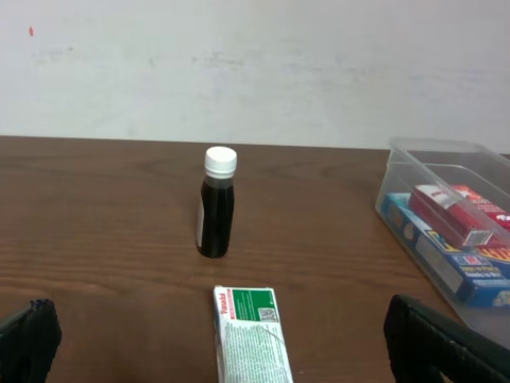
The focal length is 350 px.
Ignoring sideways offset, the container at (491,281) is ahead of the fingertips along the approach axis by 174 mm.
Measured sideways from the fingers, the position of the container at (491,281) is 253 mm right.
